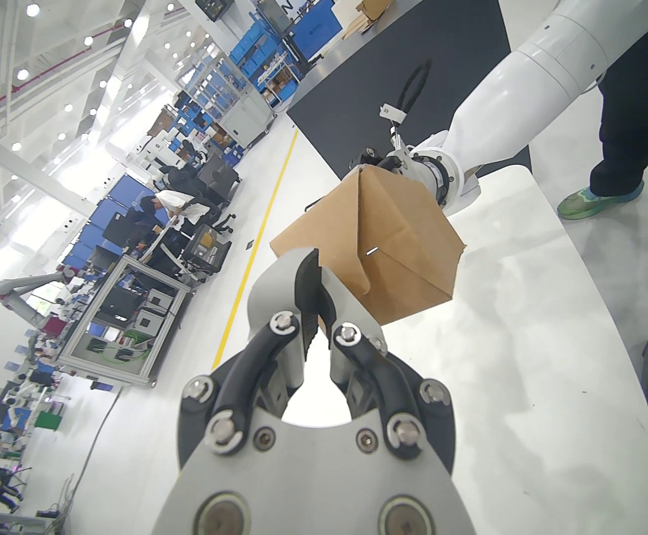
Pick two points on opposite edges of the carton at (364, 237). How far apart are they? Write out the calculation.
True size: about 8.4 cm
Endpoints: (327, 194), (426, 309)
Apparent size = sqrt((426 - 327)^2 + (309 - 194)^2) = 152 px
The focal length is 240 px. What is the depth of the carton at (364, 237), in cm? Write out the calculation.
Depth = focal length * true size / apparent size = 240 * 8.4 / 152 = 13.3 cm
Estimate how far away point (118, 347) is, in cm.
241.1
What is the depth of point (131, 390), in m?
2.854
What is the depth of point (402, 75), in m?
0.775
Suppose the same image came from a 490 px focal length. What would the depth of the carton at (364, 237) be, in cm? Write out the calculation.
Depth = focal length * true size / apparent size = 490 * 8.4 / 152 = 27.1 cm
